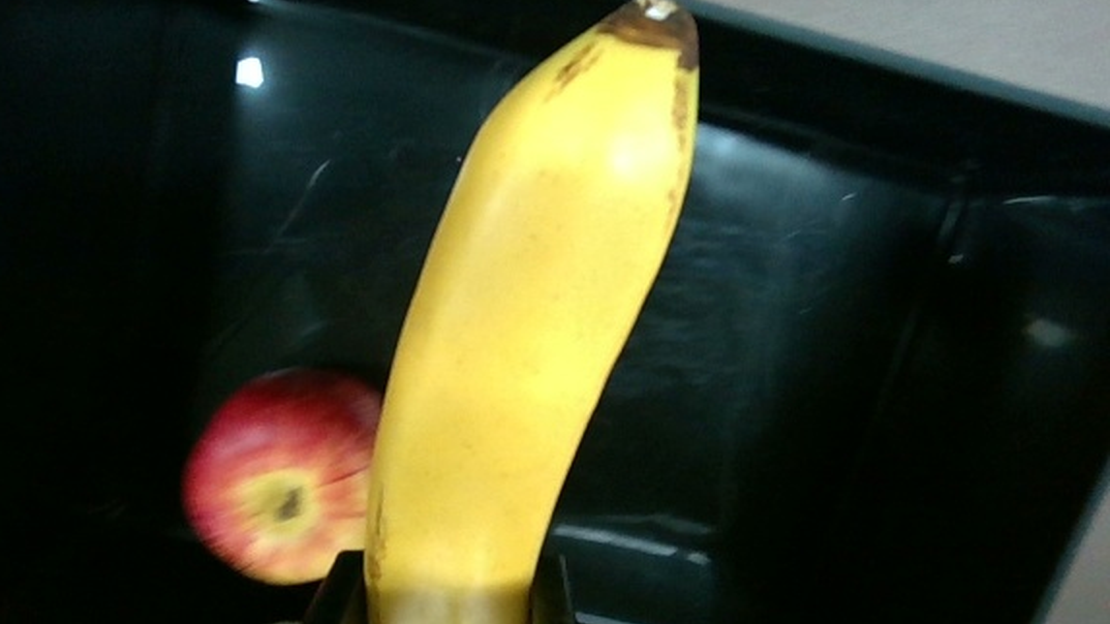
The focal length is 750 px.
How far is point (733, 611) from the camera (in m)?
0.33
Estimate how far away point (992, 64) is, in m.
0.27
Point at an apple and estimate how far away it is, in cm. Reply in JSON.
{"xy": [274, 481], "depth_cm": 23.9}
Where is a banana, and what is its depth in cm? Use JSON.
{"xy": [529, 332], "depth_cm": 11.4}
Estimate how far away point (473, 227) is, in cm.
11.2
